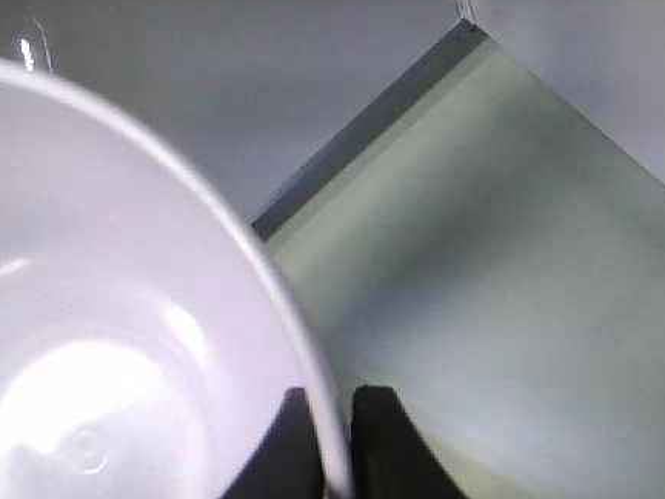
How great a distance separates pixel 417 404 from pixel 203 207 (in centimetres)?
98.2

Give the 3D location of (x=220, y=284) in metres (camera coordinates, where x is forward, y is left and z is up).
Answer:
(0.139, 0.020, -0.006)

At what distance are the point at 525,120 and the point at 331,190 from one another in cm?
32.9

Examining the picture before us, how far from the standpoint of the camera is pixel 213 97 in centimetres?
98.2

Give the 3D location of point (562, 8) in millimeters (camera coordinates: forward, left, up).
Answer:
(900, -274, 286)

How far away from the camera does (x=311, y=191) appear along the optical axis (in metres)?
1.207

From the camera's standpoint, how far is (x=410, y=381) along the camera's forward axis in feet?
3.569

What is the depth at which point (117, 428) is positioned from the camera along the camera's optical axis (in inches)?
6.15

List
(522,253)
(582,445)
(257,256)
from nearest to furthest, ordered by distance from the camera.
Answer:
(257,256), (582,445), (522,253)

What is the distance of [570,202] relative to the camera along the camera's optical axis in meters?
1.157

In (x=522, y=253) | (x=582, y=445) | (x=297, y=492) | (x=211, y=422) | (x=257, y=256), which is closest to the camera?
(x=297, y=492)

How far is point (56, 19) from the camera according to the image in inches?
35.44

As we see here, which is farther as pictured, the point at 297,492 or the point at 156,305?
the point at 156,305

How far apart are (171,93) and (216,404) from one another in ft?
2.685

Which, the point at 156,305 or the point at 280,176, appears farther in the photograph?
the point at 280,176

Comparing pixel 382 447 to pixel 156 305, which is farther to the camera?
pixel 156 305

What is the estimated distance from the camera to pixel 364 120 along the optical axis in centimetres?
116.8

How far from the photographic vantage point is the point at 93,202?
14.3 centimetres

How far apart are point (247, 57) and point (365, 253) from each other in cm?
34.9

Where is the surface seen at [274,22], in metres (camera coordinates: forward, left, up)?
(0.959, 0.071, 0.286)

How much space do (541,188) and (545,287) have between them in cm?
15.6

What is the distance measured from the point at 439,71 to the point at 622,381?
0.545 meters

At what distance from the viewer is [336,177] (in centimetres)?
121.2
